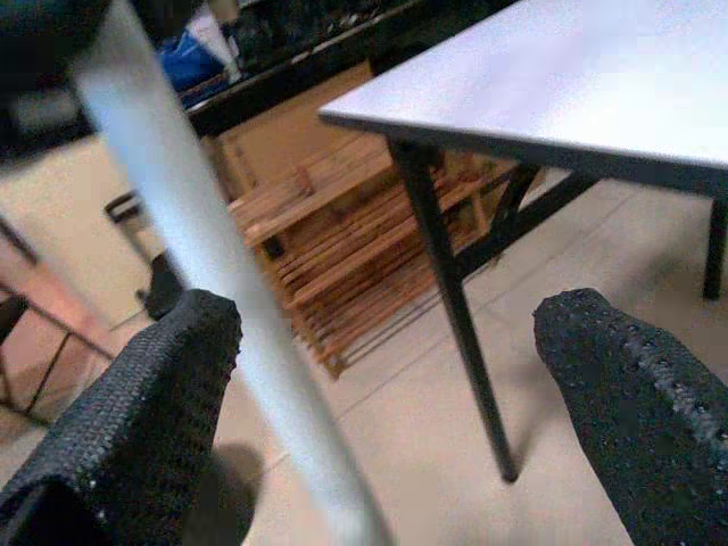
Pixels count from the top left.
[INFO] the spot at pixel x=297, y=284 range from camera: 45.0 inches.
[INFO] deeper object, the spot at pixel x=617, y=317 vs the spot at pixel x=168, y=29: The spot at pixel x=168, y=29.
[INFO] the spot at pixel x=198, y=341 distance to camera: 3.2 inches.
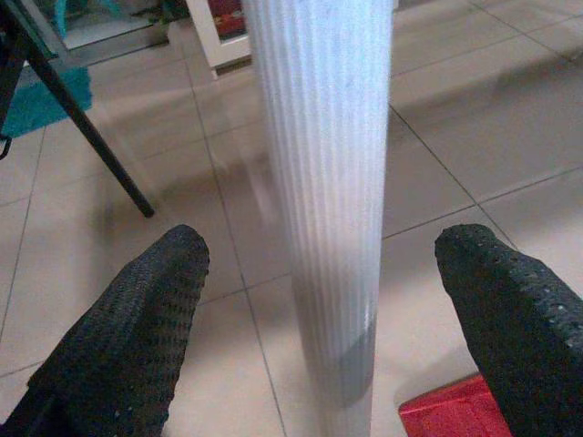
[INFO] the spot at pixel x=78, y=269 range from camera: 33.6 inches.
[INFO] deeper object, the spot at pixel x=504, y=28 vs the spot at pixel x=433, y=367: The spot at pixel x=504, y=28.
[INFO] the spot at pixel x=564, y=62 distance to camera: 39.5 inches.
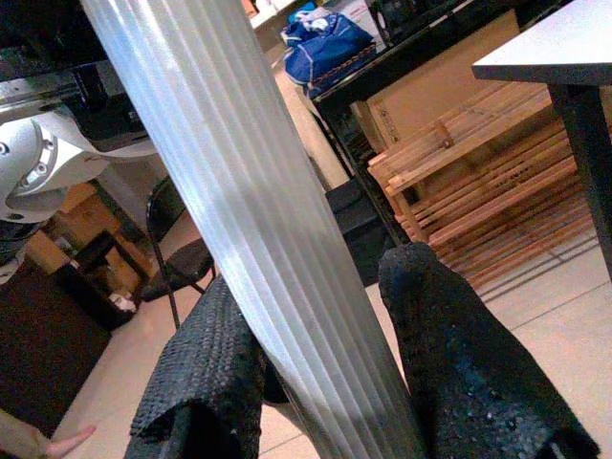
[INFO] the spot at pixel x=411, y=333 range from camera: 2.9 inches.
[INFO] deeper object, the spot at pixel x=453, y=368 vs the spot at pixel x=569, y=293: The spot at pixel x=569, y=293.
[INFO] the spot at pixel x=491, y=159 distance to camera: 41.9 inches.
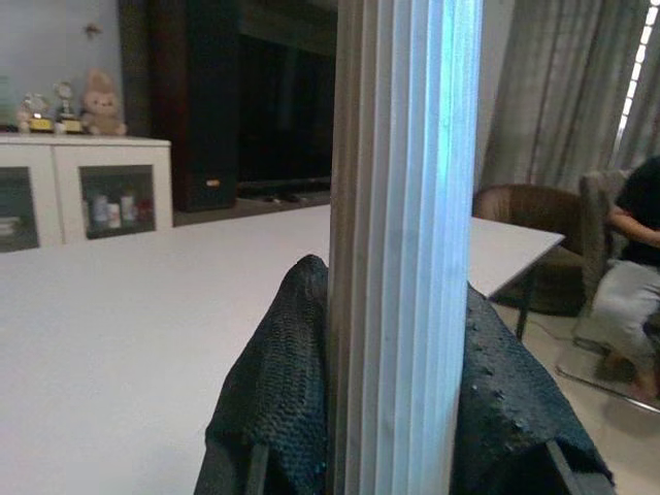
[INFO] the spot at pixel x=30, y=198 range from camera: 41.9 inches.
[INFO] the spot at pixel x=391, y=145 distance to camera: 2.4 inches.
